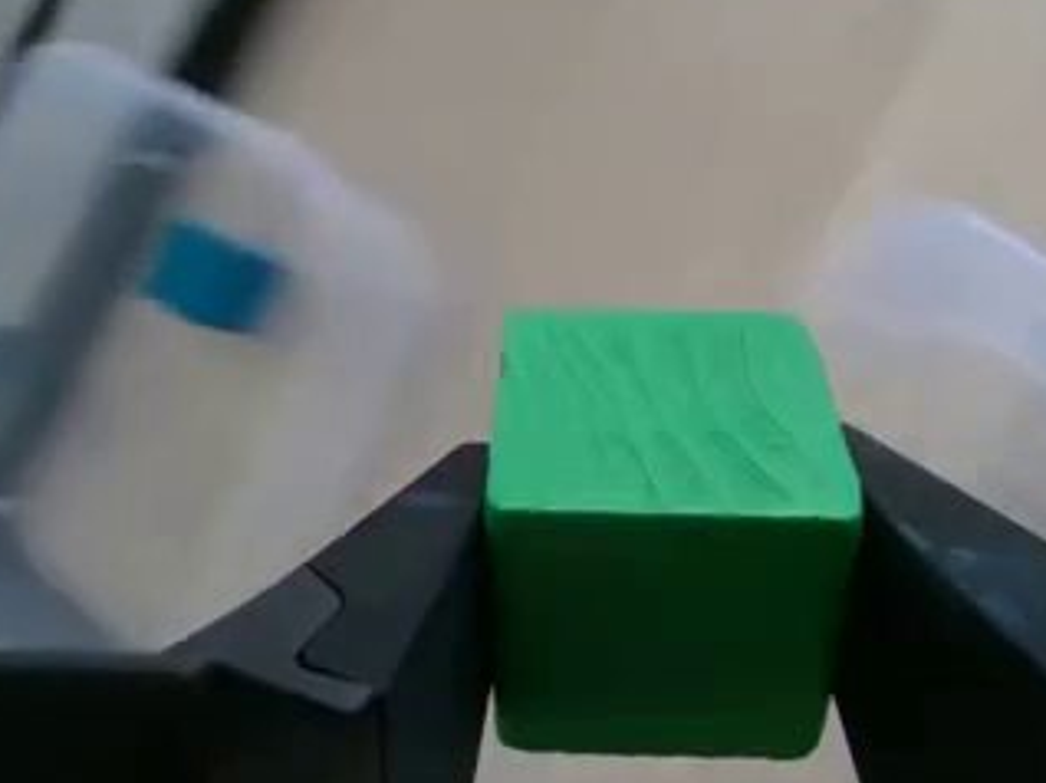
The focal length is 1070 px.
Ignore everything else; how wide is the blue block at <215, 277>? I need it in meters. about 0.044 meters
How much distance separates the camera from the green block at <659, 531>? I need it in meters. about 0.083 meters
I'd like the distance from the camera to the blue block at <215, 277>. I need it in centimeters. about 36.4 centimeters
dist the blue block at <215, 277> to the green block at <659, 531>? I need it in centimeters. about 30.4 centimeters
